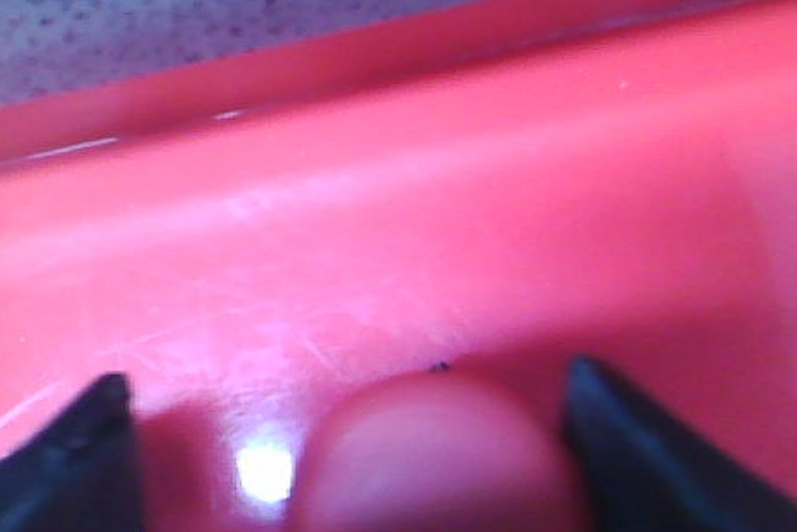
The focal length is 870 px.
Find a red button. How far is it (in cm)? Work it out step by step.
Location: (439, 511)
Opposite edges: (289, 506), (588, 506)
Apparent size = 588 - 289 = 299 px
Physical size: about 3.6 cm
Distance = focal length * physical size / apparent size = 870 * 3.6 / 299 = 10.5 cm
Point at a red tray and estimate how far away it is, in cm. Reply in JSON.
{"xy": [403, 214], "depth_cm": 19.0}
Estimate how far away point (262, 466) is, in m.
0.183
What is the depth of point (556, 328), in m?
0.180
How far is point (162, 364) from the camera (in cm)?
19.0
